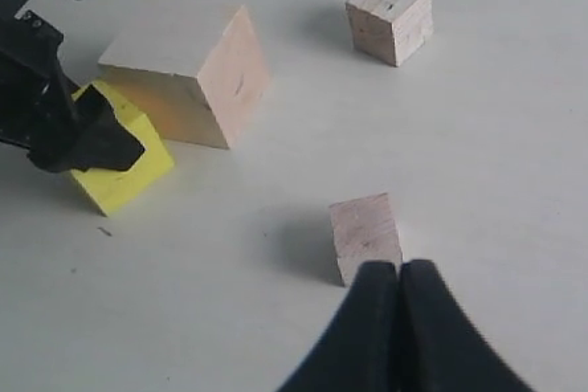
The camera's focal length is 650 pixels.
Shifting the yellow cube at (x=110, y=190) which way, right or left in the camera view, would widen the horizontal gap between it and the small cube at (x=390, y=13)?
left
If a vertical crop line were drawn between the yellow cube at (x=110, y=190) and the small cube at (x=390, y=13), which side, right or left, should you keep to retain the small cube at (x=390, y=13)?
right
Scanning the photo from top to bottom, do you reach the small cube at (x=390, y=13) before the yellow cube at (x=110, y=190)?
yes
